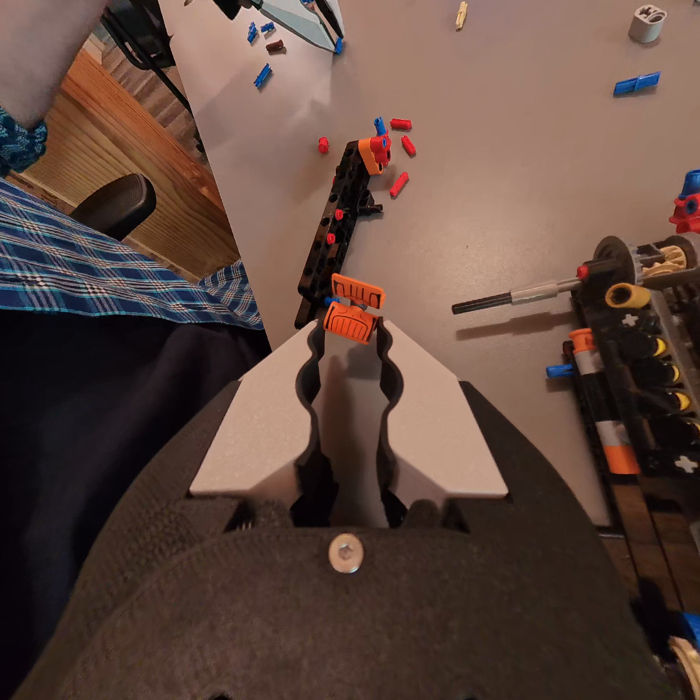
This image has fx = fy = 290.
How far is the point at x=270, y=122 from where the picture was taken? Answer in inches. 10.6 in
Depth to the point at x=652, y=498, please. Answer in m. 0.097 m
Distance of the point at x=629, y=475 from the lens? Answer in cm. 9.5 cm
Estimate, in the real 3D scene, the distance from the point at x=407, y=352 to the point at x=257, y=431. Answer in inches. 2.3 in
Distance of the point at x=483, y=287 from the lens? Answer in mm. 144 mm
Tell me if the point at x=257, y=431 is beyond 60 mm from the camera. Yes
